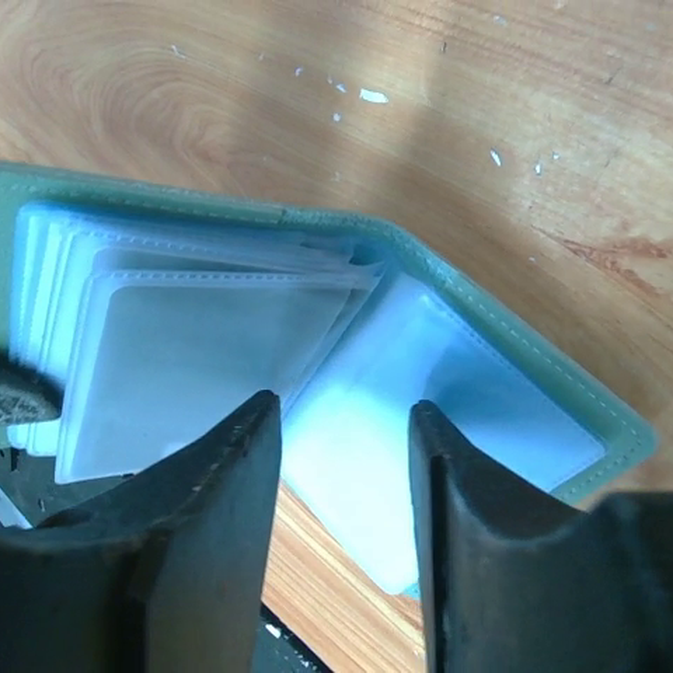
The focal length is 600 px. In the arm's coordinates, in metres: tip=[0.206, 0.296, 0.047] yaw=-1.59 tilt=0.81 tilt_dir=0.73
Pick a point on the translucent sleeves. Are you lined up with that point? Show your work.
Translucent sleeves: at (185, 337)
Spot straight below the gripper: (352, 400)
Gap right in the image ≈ -0.015 m
Gap up in the image ≈ 0.024 m
Image right, in the arm's axes = (cos(yaw), sin(yaw)) = (cos(-1.59), sin(-1.59)) = (-0.019, -1.000)
Image up, in the arm's axes = (-sin(yaw), cos(yaw)) = (1.000, -0.019)
Move = gap right * image right + gap up * image up = -0.015 * (-0.019, -1.000) + 0.024 * (1.000, -0.019) = (0.024, 0.015) m
Target = tip + move = (0.206, 0.296) + (0.024, 0.015) = (0.230, 0.311) m
Distance to move = sqrt(0.024^2 + 0.015^2) = 0.028 m
Lined up (within 0.02 m)? 0.028 >= 0.02, so no
